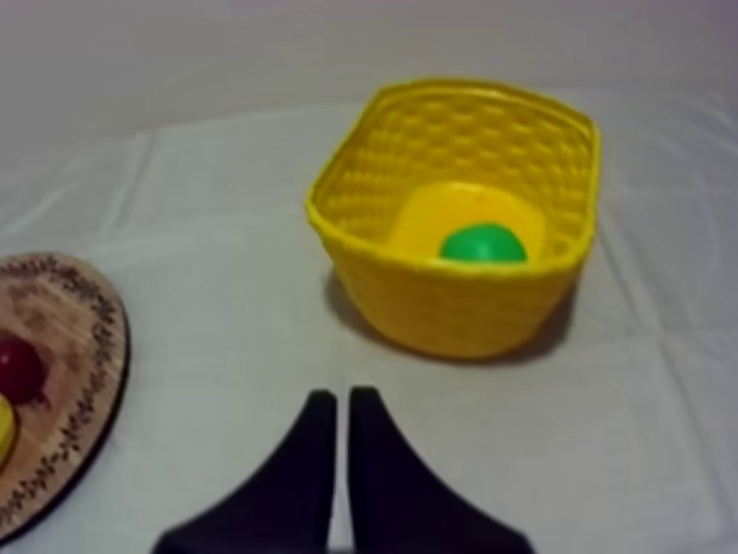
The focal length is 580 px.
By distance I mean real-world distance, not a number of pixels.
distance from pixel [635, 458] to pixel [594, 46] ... 497 mm
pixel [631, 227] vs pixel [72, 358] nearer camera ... Pixel [72, 358]
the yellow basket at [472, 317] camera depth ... 339 mm
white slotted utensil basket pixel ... Not in frame
